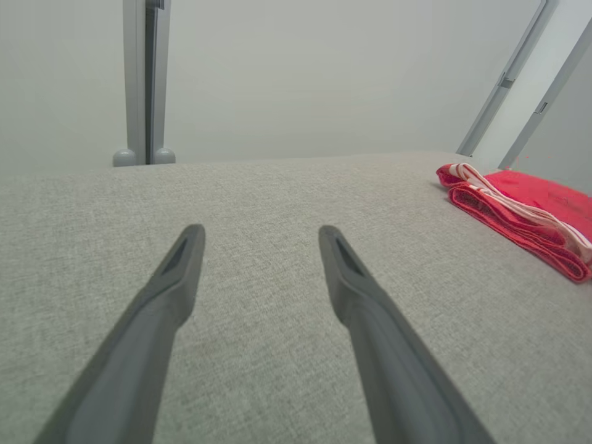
Query: Guess how far the grey metal post at pixel (146, 80) is from the lens. Answer in centimeters. Just the number.
Result: 48.1
Query: What is the distance between the camera and pixel (410, 280) (centimeters)? Just the number.
Result: 20.2
Query: Pixel (243, 318) is how far from the camera (centimeters)? Just the number.
Result: 14.7
Query: Taking depth into account, what's the distance between the grey metal post at pixel (146, 80) and pixel (410, 280) (centimeters)? Just the number.
Result: 50.9
